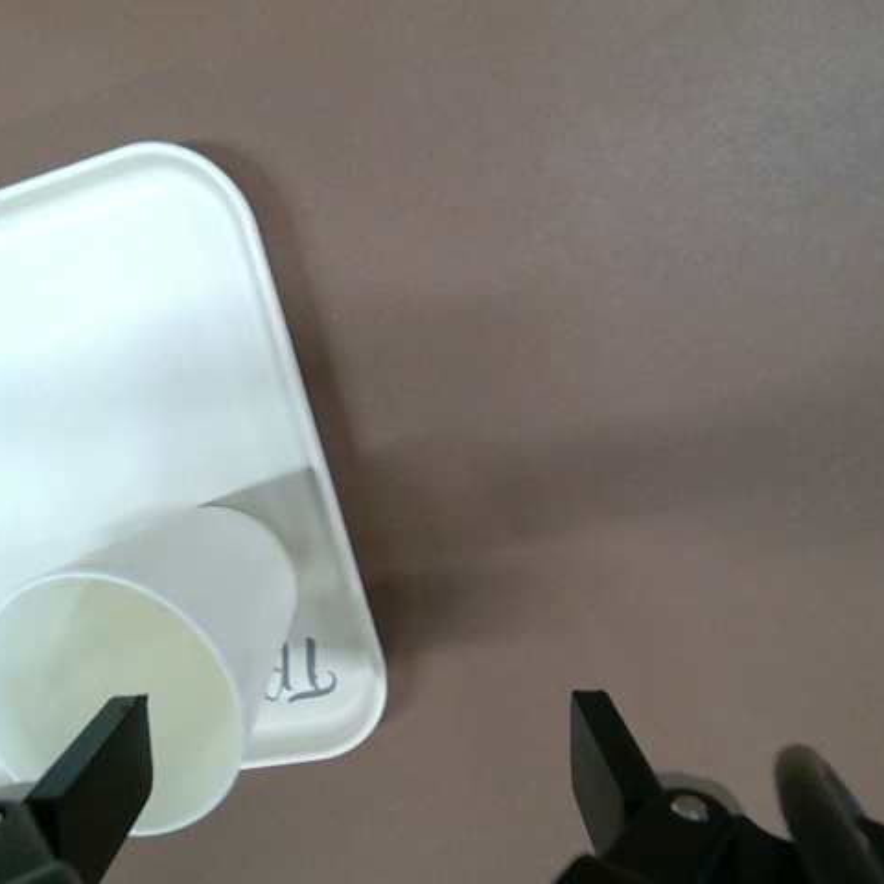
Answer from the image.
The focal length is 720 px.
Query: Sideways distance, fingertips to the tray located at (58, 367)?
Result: left by 0.111 meters
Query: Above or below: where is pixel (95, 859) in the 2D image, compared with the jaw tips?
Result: below
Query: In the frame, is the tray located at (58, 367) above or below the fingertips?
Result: above
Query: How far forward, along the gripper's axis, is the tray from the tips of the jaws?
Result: 0.097 meters
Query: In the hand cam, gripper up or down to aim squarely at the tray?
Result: up
